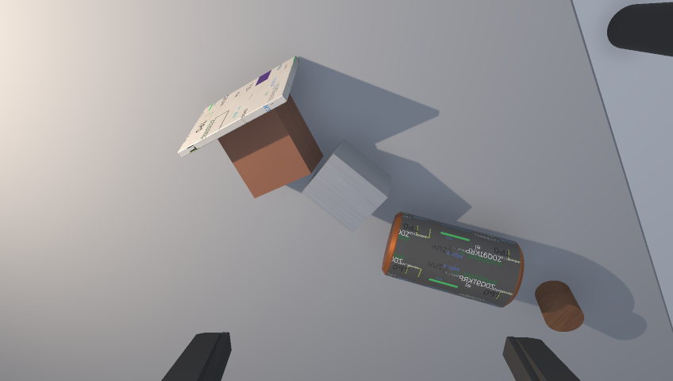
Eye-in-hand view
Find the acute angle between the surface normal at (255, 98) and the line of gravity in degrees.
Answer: 72
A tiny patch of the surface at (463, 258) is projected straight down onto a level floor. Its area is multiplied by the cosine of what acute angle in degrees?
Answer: 38
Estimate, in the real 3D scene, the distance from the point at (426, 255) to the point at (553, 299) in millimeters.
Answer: 146
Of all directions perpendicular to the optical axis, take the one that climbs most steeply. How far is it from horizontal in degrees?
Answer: 27
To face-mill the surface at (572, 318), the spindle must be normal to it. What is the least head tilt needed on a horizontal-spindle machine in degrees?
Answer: 90
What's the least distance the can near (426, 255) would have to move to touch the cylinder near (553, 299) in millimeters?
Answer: 46
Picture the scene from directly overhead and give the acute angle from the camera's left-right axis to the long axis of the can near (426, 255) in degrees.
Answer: 11
